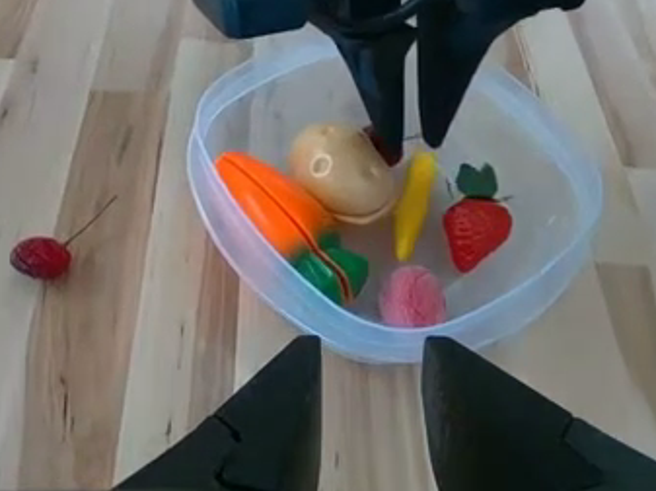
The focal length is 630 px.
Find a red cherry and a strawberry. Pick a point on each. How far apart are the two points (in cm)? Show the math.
Red cherry: at (41, 254), depth ≈ 27.9 cm
Strawberry: at (479, 217), depth ≈ 29.6 cm
Gap in the image plane ≈ 19.9 cm
Depth gap = 29.6 - 27.9 = 1.7 cm
Distance = √(gap in the image plane² + depth gap²) = √(19.9² + 1.7²) = 20.0 cm
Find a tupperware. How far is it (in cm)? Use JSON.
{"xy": [289, 90], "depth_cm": 36.5}
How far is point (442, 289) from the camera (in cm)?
30.1
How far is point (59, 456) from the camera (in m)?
0.245
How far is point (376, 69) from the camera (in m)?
0.249
